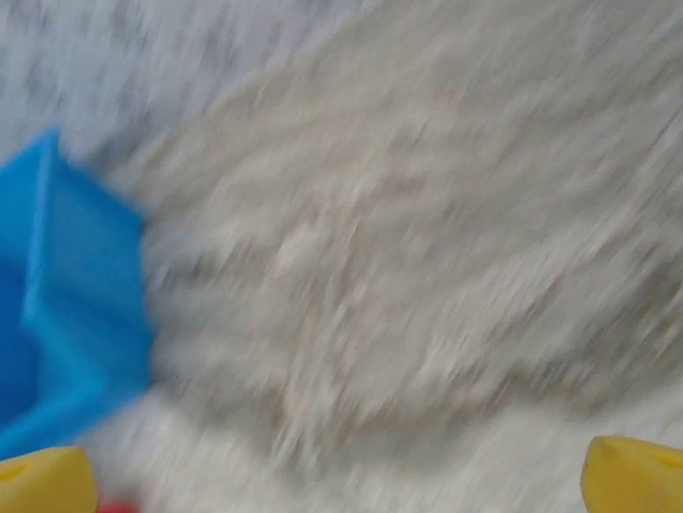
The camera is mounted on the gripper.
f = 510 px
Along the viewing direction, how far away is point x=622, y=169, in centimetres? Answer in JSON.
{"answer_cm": 30.4}
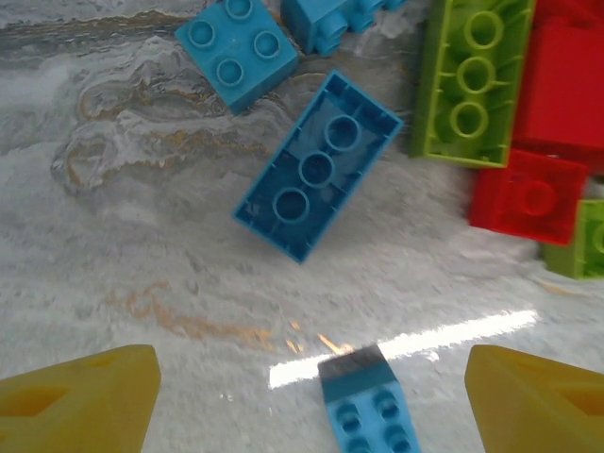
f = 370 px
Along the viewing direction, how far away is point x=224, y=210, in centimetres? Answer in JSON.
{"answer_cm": 15.5}
